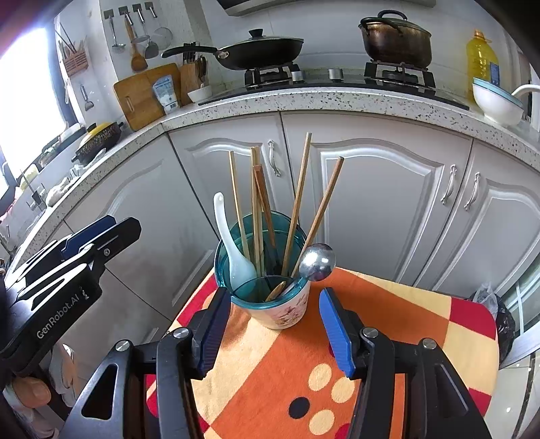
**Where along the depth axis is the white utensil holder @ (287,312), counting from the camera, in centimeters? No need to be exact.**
24

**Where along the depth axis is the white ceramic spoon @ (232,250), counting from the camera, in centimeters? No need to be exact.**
26

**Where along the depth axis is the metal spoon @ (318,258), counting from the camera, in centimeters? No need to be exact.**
21

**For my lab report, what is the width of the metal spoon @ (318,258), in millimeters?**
37

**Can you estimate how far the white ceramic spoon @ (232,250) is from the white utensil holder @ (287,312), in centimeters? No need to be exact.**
10

